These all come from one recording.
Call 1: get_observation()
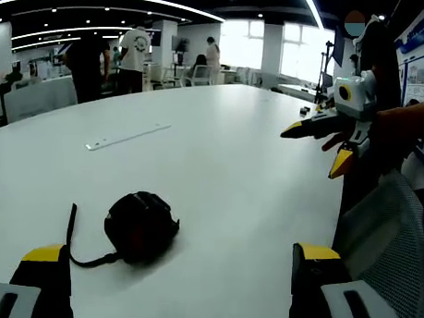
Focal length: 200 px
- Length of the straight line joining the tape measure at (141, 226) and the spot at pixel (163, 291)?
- approx. 87mm
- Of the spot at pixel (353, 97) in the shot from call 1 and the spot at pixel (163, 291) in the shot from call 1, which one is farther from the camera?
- the spot at pixel (353, 97) in the shot from call 1
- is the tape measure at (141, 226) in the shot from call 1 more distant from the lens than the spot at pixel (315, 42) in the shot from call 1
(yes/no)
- no
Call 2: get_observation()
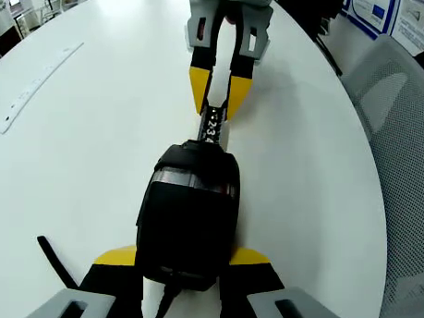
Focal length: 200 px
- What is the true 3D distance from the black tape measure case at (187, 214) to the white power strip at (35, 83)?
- approx. 419mm
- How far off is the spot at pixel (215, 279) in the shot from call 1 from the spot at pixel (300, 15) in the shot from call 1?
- approx. 6054mm
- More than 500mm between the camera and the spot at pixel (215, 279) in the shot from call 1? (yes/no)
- no
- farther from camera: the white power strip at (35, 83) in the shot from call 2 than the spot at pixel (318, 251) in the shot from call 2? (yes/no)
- yes
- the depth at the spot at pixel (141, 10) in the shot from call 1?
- approx. 4330mm
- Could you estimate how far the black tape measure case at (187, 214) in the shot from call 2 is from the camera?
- approx. 79mm
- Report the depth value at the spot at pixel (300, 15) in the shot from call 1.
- approx. 3918mm
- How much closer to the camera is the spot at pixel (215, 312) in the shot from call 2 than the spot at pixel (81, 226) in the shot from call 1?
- 124mm
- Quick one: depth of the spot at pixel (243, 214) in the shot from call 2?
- approx. 165mm
